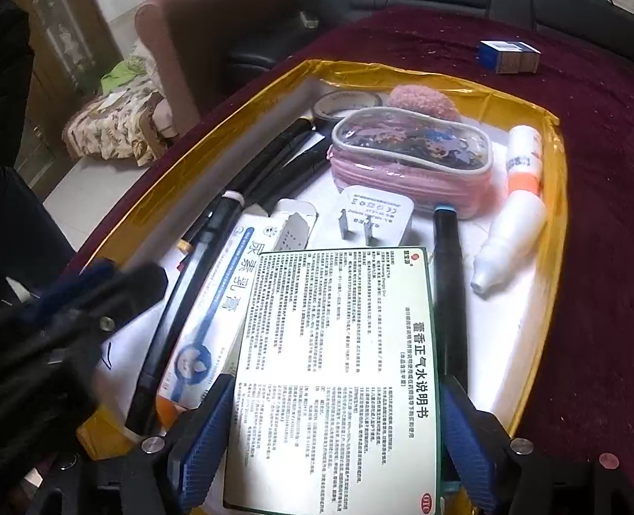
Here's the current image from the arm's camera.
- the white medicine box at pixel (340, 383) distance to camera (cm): 10.5
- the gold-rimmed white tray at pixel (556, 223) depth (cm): 12.2
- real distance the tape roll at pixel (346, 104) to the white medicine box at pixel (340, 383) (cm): 22.7
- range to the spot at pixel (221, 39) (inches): 43.0
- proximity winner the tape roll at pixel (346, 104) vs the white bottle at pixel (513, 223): white bottle
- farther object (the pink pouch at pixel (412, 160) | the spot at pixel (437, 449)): pink pouch at pixel (412, 160)
